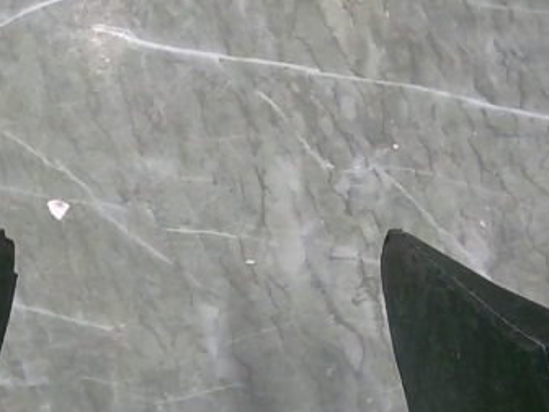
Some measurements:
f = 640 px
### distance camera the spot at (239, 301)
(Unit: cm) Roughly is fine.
about 28 cm

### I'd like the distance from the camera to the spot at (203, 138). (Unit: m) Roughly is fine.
about 0.27 m

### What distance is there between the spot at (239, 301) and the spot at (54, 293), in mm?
about 82 mm

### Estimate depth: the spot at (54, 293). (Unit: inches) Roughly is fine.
about 11 in

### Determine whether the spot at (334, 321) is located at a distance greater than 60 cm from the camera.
no

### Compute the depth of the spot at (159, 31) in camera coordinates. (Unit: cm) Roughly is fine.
about 27 cm

